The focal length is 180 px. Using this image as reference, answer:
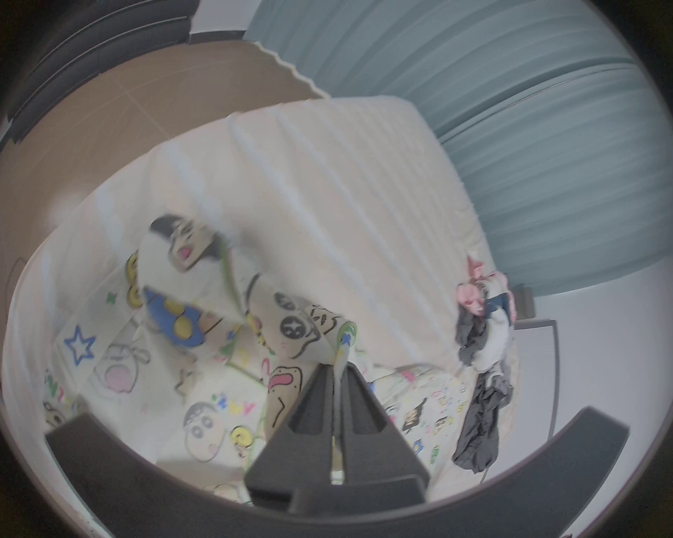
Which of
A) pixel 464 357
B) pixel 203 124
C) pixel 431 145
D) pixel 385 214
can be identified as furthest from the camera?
pixel 431 145

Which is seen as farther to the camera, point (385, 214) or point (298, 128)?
point (385, 214)

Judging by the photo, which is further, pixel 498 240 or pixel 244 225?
pixel 498 240

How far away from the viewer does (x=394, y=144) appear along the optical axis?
38.1 cm

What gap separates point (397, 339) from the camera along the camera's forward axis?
23.4 cm

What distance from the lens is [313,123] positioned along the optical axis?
23.3 cm

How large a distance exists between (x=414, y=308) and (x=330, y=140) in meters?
0.295

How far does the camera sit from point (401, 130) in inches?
17.38

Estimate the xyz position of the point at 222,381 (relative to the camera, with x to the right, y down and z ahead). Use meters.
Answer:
(-0.079, 0.078, 0.101)

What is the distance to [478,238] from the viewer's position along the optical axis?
2.380ft

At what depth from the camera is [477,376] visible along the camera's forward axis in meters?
0.438

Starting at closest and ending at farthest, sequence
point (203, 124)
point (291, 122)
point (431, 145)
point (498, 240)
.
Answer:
point (203, 124) < point (291, 122) < point (431, 145) < point (498, 240)

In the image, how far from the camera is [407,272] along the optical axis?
11.00 inches

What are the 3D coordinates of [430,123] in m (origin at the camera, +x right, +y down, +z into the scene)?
(0.567, -0.873, 0.830)

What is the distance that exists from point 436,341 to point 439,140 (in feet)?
3.816

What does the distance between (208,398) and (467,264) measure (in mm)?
667

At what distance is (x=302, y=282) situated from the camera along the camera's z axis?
171 millimetres

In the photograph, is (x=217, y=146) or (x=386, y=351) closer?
(x=217, y=146)

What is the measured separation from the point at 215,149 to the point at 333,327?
0.203 meters

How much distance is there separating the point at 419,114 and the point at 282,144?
90.7 cm

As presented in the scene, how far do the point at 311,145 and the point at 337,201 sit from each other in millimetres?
91

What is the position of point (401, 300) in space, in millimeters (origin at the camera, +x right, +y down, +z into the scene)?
(96, 46, 256)

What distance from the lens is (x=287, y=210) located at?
17.8cm
